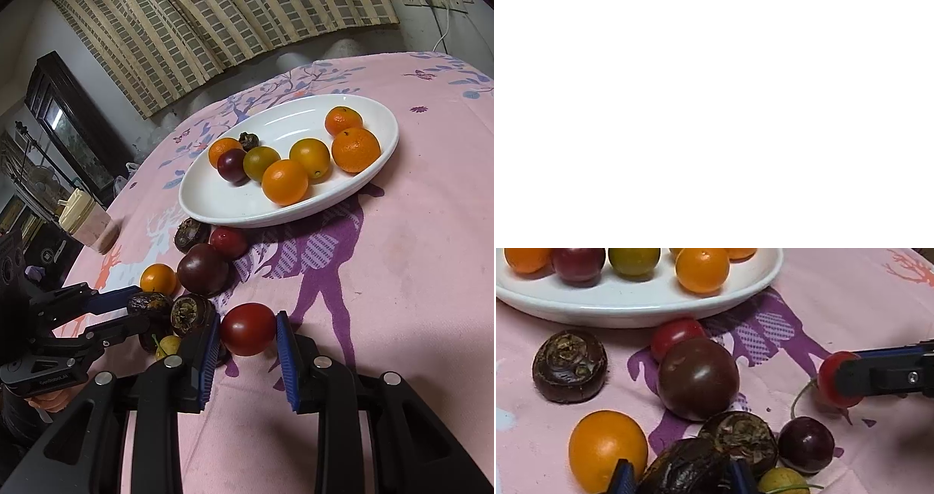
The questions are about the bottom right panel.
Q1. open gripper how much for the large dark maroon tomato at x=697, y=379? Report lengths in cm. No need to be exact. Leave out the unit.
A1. 4

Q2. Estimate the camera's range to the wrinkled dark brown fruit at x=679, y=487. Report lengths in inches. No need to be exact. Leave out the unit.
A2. 4

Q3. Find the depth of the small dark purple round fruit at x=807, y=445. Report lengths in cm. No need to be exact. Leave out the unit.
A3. 15

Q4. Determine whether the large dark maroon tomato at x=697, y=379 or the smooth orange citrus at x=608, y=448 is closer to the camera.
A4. smooth orange citrus

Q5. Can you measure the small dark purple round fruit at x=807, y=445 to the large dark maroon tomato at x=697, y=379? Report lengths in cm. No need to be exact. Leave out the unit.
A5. 6

